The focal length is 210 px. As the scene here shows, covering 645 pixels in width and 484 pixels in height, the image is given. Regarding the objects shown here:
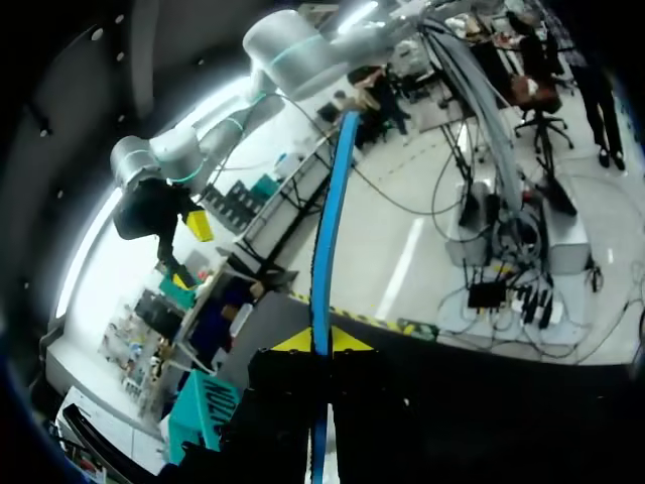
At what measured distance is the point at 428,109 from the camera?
1.007 meters

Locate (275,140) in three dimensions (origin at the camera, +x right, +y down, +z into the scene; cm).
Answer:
(-79.7, -177.6, 316.5)

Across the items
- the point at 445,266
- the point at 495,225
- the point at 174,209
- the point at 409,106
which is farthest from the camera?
the point at 409,106

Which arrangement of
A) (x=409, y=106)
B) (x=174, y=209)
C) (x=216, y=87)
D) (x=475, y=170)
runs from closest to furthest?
(x=174, y=209) < (x=475, y=170) < (x=216, y=87) < (x=409, y=106)

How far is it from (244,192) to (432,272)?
2367mm

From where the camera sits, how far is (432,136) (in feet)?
7.615

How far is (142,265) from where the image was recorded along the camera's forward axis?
2.120m

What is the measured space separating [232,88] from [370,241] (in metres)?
3.061

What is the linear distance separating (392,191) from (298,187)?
71.19 inches

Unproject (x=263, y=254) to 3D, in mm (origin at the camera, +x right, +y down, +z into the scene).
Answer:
(-938, 110, 3240)

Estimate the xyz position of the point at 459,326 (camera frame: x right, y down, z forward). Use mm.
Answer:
(645, 374, 817)

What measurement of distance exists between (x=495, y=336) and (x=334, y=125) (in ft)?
13.166

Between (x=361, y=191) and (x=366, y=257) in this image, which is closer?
(x=366, y=257)

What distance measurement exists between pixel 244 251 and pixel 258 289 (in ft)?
3.127

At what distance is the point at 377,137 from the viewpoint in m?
3.671

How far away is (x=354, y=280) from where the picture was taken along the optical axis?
1766 mm

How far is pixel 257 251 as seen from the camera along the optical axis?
3183 mm

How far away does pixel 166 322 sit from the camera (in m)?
1.912

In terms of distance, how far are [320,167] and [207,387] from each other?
148.95 inches

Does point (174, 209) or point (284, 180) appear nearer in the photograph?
point (174, 209)

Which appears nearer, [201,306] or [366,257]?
[366,257]

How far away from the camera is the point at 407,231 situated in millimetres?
1656

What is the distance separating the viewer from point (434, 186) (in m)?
1.734
